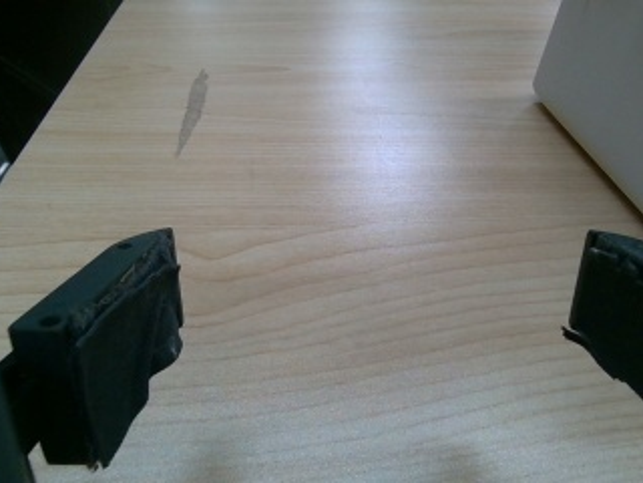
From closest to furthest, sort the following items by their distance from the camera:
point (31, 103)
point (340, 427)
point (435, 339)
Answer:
point (340, 427) → point (435, 339) → point (31, 103)

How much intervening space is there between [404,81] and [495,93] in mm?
57

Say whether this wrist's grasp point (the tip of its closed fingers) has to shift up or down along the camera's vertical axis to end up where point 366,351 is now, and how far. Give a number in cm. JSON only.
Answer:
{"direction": "down", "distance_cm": 2.7}

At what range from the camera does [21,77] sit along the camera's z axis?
1107mm

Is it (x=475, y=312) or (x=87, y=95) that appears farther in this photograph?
(x=87, y=95)

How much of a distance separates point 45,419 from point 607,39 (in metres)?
0.247

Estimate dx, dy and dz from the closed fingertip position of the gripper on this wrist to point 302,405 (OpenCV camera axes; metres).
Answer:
(-0.018, 0.039, 0.011)

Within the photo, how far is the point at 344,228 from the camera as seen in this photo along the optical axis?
0.177 metres

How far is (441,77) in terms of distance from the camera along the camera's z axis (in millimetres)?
281

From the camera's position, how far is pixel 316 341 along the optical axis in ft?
0.459

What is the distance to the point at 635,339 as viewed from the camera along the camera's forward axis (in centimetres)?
7.7

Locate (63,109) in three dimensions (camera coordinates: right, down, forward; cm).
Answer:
(-13.8, -7.1, 23.5)

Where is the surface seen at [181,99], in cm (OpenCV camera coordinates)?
(-7.9, -8.0, 24.8)

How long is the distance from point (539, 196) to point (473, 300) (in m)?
0.076

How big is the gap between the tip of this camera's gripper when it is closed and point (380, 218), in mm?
73

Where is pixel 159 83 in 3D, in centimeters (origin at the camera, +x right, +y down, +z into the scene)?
(-9.5, -9.3, 25.9)

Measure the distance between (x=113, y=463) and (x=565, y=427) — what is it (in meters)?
0.124

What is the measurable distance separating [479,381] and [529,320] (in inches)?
1.29

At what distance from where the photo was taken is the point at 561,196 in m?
0.198

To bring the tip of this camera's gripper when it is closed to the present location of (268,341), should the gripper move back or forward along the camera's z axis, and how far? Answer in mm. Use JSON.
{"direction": "forward", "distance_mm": 26}

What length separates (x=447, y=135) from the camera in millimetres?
231

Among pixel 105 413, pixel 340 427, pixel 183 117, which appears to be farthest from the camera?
pixel 183 117

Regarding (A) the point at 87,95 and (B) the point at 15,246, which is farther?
(A) the point at 87,95

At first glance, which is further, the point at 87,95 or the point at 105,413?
the point at 87,95

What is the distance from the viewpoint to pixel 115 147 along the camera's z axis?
0.693ft

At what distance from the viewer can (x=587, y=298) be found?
87 mm
